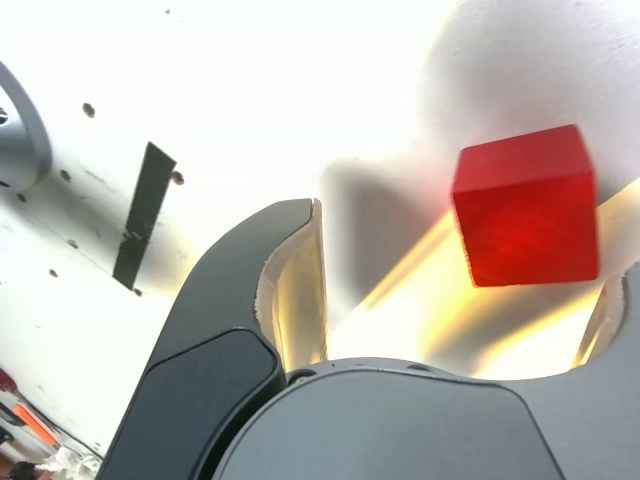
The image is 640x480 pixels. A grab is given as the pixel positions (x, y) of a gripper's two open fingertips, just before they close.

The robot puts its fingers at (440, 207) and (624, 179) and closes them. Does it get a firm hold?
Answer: Yes

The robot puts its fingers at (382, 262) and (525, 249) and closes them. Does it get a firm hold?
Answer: No

